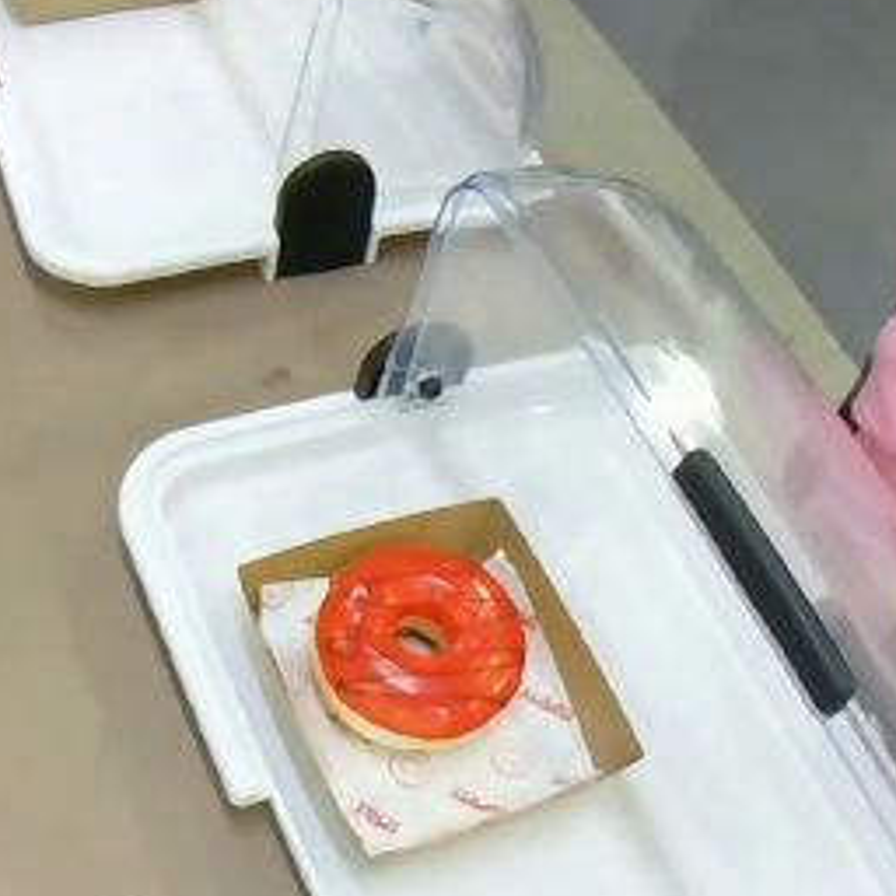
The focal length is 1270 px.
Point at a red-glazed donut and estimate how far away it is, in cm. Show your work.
Pixel: (421, 638)
Edge pixels: (316, 647), (523, 647)
Apparent span = 523 - 316 = 207 px
Real span ≈ 8.6 cm
Distance from the camera = focal length × real span / apparent span = 1270 × 8.6 / 207 = 52.8 cm
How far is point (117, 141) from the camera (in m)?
0.683
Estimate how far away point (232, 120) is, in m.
0.716
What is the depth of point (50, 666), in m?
0.519
